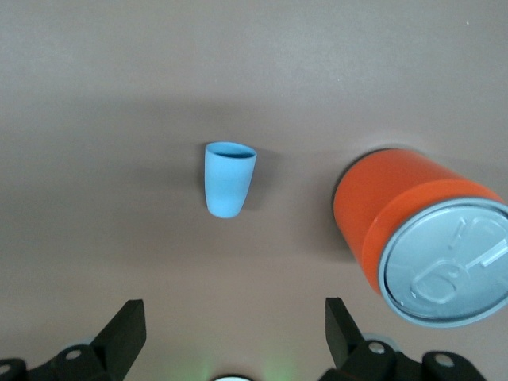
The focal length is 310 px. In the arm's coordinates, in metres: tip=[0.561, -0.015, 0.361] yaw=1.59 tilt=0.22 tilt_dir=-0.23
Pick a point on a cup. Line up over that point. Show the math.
Cup: pixel (230, 160)
Spot straight below the gripper: (259, 156)
Gap right in the picture ≈ -0.037 m
Gap up in the picture ≈ 0.011 m
Picture right, in the arm's axes = (cos(yaw), sin(yaw)) = (cos(1.59), sin(1.59)) = (-0.019, 1.000)
Picture up, in the arm's axes = (-sin(yaw), cos(yaw)) = (-1.000, -0.019)
Move = gap right × picture right + gap up × picture up = -0.037 × (-0.019, 1.000) + 0.011 × (-1.000, -0.019) = (-0.010, -0.037) m
New position = tip + move = (0.561, -0.015) + (-0.010, -0.037) = (0.551, -0.052) m
Length of the move = √((-0.010)² + (-0.037)²) = 0.038 m
Lined up before moving (within 0.02 m)? 0.038 ≥ 0.02, so no
